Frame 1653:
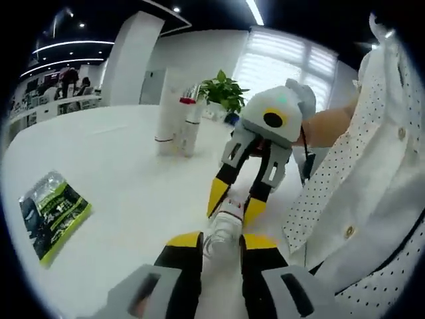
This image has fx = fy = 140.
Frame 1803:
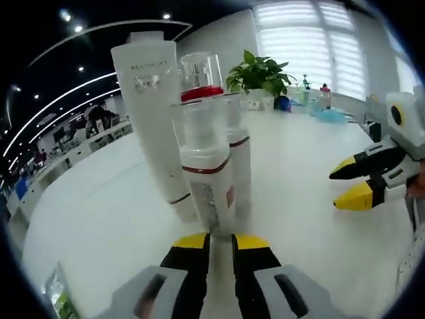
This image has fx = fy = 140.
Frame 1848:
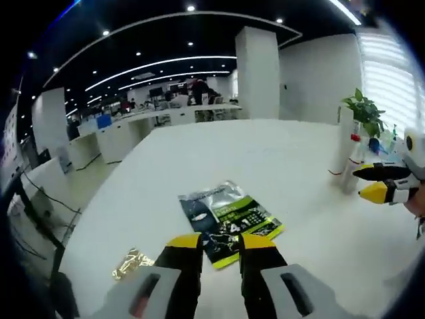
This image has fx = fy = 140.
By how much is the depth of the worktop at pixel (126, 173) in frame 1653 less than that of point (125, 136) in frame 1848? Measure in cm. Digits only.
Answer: 185.1
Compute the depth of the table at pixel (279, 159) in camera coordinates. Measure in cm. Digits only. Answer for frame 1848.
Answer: 39.1
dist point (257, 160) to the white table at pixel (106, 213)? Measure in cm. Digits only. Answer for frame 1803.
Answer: 28.5
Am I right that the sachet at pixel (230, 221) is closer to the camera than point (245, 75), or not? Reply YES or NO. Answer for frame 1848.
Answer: YES.
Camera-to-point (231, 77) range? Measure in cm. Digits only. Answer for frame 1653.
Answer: 210.0
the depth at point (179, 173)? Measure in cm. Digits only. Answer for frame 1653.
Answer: 25.9
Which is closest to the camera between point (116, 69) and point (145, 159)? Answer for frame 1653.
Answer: point (145, 159)
